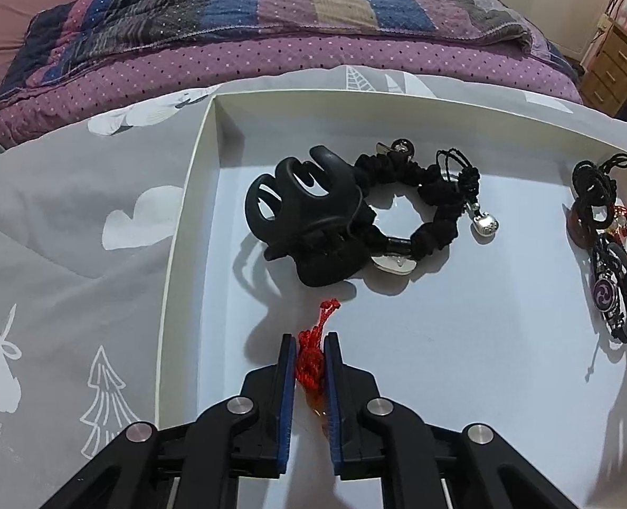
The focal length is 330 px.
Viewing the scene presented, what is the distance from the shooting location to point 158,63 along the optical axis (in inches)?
27.27

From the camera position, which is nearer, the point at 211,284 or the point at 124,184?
the point at 211,284

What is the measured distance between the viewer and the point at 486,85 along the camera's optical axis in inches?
8.82

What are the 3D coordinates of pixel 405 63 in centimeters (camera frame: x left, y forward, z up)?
(-23.5, 71.2, 49.2)

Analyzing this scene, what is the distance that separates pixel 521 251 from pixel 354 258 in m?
0.101

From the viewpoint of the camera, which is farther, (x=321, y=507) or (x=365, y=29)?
(x=365, y=29)

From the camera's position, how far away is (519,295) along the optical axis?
5.66 inches

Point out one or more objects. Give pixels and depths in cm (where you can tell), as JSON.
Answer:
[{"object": "black scrunchie", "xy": [420, 202], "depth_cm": 16.4}, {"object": "white tray", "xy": [182, 255], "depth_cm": 12.1}, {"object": "red knotted cord", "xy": [312, 366]}]

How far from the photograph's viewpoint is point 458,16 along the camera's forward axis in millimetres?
724

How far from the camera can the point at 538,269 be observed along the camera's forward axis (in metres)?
0.150

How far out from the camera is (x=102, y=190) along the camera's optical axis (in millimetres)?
165

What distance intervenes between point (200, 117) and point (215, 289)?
0.387ft

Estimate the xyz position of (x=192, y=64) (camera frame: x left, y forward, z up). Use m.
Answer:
(0.306, 0.694, 0.490)

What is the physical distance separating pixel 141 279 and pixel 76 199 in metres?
0.082

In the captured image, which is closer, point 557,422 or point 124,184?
point 557,422

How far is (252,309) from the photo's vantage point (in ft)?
0.453

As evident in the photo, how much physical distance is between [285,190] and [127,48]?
3.181 feet

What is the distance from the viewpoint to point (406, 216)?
6.32 inches
